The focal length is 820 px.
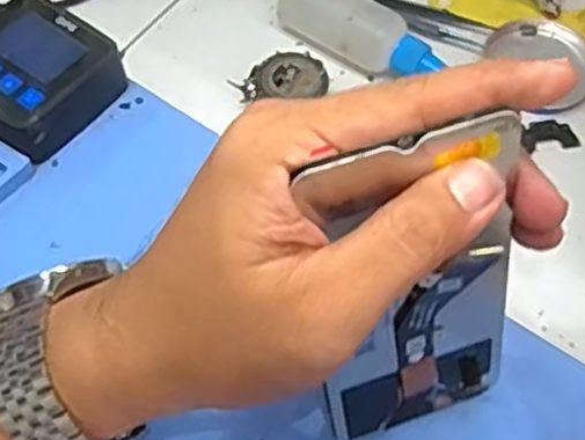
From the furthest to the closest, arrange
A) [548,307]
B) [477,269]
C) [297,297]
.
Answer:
[548,307]
[477,269]
[297,297]

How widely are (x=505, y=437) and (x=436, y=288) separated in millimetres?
108

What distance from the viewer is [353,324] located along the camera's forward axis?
0.729ft

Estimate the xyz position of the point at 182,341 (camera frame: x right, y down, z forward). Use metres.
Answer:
(-0.030, 0.033, 0.234)

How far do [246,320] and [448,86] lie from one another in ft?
0.28

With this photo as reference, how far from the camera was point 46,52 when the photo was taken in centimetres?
41.1

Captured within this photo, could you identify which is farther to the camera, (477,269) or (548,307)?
(548,307)

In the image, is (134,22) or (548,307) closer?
(548,307)

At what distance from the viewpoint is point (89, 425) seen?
0.26m

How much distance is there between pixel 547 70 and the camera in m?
0.23

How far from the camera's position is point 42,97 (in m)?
0.40

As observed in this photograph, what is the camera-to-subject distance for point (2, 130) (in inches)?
15.46

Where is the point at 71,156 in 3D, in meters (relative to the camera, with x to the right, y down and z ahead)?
(-0.110, -0.032, 0.420)

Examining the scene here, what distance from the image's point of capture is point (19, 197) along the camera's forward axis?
1.334ft

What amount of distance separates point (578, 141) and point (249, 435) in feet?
0.76

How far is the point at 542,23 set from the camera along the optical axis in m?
0.47

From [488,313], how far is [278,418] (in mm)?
104

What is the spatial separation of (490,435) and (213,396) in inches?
5.93

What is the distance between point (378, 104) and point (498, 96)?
3.4 centimetres

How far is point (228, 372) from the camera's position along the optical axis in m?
0.23

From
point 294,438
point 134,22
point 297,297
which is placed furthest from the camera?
point 134,22

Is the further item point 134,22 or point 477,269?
point 134,22

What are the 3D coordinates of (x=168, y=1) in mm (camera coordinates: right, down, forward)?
(-73, -129, 482)
